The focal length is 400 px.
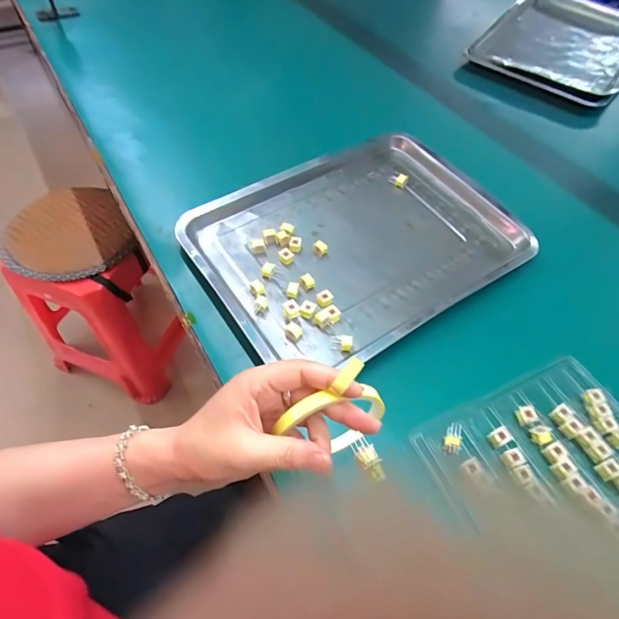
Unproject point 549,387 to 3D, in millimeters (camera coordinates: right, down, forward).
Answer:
(246, 80, 413)

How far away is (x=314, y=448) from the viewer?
10.04 inches

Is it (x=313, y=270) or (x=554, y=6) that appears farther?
(x=554, y=6)

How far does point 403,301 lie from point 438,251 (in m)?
0.103

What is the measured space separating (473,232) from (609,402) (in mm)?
256

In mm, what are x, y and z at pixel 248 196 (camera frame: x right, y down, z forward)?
(-83, -153, 546)

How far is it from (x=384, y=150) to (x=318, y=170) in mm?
111

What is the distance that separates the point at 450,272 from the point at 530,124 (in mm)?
478

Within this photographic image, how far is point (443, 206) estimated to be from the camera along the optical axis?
57.3cm

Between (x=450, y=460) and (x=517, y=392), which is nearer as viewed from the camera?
(x=450, y=460)

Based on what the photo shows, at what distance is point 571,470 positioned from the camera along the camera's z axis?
35.5cm

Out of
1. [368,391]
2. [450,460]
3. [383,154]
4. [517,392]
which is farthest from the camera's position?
[383,154]

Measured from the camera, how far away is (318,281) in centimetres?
47.8

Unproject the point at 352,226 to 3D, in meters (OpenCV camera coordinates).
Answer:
(0.059, -0.113, 0.545)

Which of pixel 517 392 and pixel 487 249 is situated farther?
pixel 487 249

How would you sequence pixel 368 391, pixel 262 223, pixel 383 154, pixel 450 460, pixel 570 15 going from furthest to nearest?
1. pixel 570 15
2. pixel 383 154
3. pixel 262 223
4. pixel 450 460
5. pixel 368 391

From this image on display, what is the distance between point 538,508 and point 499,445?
5.6 centimetres

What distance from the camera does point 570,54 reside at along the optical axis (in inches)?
32.51

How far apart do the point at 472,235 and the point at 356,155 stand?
209 millimetres

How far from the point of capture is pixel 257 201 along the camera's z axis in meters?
0.549

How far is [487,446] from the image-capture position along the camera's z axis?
37.6 cm

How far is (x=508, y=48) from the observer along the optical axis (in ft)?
2.687

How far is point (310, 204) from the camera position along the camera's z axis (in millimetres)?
561
